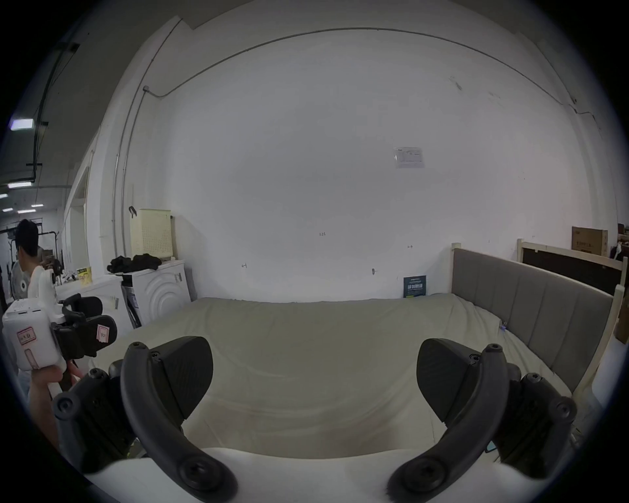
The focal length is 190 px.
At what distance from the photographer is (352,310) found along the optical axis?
41.30 inches

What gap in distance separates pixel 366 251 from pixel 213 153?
5.049 ft

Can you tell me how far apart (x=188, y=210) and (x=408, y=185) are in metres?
1.864

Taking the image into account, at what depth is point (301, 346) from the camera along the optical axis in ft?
2.398

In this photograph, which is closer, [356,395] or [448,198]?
[356,395]

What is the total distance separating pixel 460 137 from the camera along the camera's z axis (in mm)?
984

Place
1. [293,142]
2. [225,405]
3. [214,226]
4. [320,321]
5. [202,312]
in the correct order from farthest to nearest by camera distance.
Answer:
[214,226], [293,142], [202,312], [320,321], [225,405]

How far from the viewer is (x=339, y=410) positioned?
0.390 metres

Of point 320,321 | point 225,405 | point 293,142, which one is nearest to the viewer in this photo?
point 225,405

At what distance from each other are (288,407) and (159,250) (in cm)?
166.4

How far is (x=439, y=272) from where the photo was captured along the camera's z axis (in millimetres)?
1159

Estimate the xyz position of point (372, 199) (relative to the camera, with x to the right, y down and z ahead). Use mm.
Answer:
(395, -354, 1189)

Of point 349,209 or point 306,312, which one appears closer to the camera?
point 306,312

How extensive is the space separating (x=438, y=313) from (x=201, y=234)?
6.066 feet

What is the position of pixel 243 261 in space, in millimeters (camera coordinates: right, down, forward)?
(-567, 76, 1410)

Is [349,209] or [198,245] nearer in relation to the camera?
[349,209]

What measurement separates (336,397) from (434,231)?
1196mm

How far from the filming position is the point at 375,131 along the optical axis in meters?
1.116

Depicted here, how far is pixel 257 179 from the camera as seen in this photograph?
130.8 centimetres

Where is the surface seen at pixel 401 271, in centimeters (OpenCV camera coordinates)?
(61.0, 14.1, 121.3)

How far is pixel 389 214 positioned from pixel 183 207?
70.82 inches

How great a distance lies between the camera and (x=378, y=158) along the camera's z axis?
1.143 metres

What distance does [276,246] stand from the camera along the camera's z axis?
134.5 centimetres
